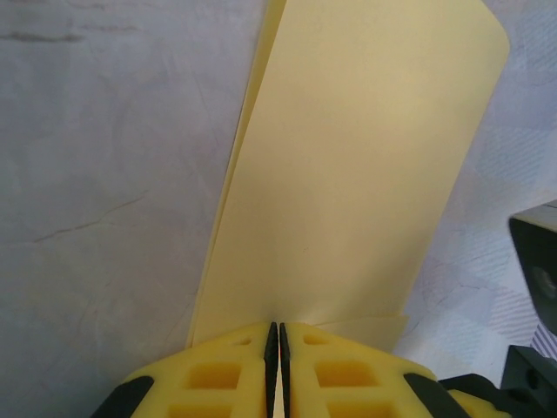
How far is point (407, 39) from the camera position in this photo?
91mm

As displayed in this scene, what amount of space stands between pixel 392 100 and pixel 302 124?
0.034 meters

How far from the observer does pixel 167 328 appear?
0.232 feet

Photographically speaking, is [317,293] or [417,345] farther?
[417,345]

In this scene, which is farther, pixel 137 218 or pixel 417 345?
pixel 417 345

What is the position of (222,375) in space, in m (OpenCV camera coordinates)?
(-0.010, 0.034, 0.069)

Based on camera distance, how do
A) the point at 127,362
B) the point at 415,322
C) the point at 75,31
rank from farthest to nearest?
the point at 415,322 → the point at 127,362 → the point at 75,31

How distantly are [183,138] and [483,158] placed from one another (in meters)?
0.154

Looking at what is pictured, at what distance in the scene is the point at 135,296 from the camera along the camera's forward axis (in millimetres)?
64

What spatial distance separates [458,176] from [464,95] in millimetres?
38

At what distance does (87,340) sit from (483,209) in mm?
193

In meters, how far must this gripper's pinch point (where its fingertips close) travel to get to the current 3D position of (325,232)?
0.032

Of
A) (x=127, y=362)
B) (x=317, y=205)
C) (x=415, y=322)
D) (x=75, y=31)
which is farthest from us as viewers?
(x=415, y=322)

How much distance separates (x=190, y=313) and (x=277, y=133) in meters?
0.043

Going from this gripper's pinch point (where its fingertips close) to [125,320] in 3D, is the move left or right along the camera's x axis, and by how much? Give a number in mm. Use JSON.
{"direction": "left", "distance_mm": 29}

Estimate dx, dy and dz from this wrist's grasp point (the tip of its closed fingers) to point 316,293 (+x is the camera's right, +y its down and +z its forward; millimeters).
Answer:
(12, -11, 6)

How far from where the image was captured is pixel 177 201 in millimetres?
64

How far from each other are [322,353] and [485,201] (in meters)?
0.155

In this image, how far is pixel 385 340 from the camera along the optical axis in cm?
14.0

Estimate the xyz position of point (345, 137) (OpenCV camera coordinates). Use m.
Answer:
(0.018, -0.018, 0.086)

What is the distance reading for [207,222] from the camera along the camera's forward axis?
7.0 centimetres

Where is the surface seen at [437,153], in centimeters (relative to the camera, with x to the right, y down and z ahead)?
(5.8, -2.0, 12.0)

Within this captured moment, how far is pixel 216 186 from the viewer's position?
0.226 feet

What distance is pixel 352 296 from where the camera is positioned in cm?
11.2

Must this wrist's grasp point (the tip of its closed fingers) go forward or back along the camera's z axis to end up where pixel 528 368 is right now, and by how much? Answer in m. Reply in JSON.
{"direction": "forward", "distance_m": 0.030}

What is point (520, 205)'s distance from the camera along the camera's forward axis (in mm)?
232

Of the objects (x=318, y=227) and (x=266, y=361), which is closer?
(x=266, y=361)
